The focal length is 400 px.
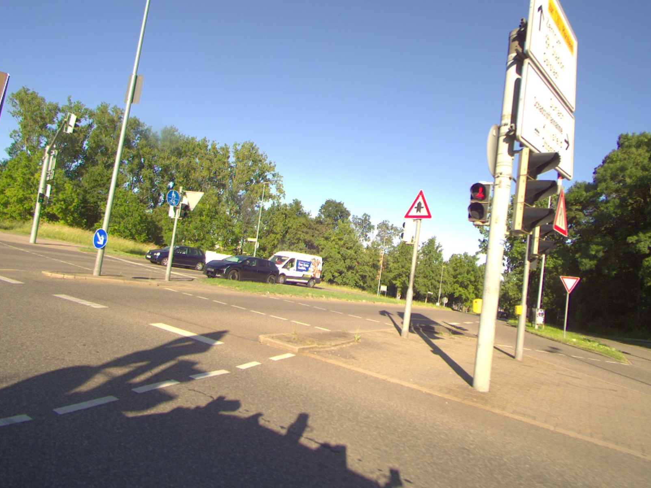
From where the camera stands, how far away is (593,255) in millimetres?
22958

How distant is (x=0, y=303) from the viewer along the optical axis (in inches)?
272

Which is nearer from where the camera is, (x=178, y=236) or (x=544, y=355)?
(x=544, y=355)

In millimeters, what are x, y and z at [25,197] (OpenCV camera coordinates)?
(-42740, -6261, 58552)

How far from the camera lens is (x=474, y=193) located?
578 centimetres

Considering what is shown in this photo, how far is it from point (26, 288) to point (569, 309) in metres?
70.9

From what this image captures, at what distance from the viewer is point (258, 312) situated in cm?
1049

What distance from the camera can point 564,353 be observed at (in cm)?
1318

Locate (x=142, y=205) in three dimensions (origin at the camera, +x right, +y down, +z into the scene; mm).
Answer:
(-35308, -7083, 78887)

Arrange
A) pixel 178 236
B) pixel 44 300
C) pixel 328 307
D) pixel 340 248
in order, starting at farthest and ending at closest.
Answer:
pixel 340 248 > pixel 178 236 > pixel 328 307 > pixel 44 300

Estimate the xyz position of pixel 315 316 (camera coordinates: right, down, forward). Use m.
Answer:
(-0.30, 2.04, 11.56)

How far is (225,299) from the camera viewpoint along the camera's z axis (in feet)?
41.2

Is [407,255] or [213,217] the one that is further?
[407,255]

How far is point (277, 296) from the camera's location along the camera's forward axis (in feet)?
54.4

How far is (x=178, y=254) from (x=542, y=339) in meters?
21.5

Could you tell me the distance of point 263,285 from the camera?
19.6 m

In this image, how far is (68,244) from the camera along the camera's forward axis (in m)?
29.1

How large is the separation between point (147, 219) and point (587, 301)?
66.7 m

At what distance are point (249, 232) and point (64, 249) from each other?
4960 centimetres

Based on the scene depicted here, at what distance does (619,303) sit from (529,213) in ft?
104

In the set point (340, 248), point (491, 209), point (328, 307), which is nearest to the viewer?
point (491, 209)

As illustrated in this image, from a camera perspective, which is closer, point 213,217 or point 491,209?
point 491,209

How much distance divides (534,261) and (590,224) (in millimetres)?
18187
